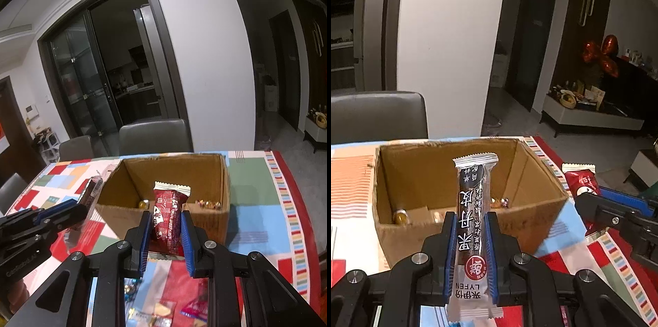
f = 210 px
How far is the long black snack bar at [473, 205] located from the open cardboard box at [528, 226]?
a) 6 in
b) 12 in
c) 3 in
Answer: a
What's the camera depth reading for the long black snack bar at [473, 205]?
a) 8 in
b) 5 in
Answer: b
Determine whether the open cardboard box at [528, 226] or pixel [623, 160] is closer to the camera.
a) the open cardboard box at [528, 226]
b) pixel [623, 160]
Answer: a
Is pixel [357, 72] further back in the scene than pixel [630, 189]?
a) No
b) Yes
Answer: a
